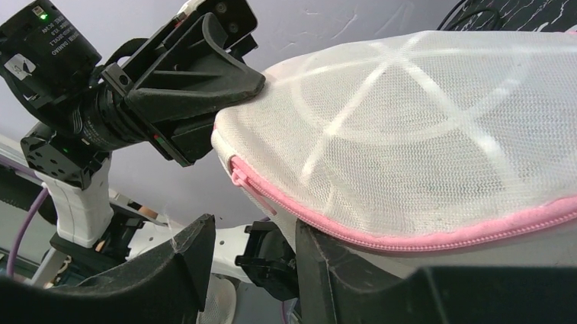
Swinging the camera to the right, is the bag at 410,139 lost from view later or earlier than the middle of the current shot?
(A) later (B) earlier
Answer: (A) later
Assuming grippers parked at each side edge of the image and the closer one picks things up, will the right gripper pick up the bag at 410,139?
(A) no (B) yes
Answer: (B) yes
